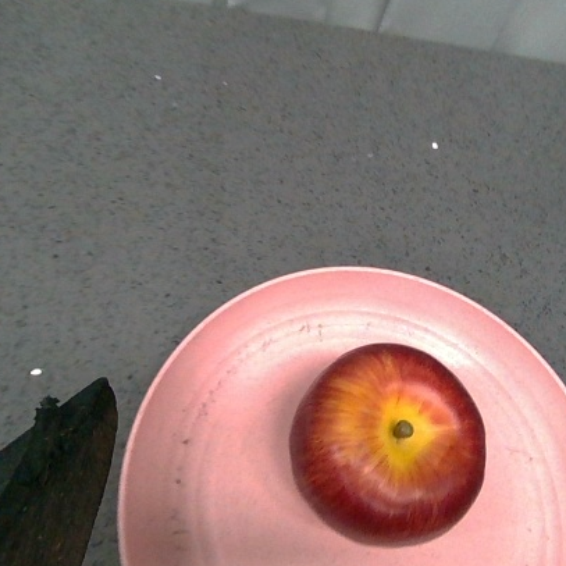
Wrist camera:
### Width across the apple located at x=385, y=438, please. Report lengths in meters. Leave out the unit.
0.075

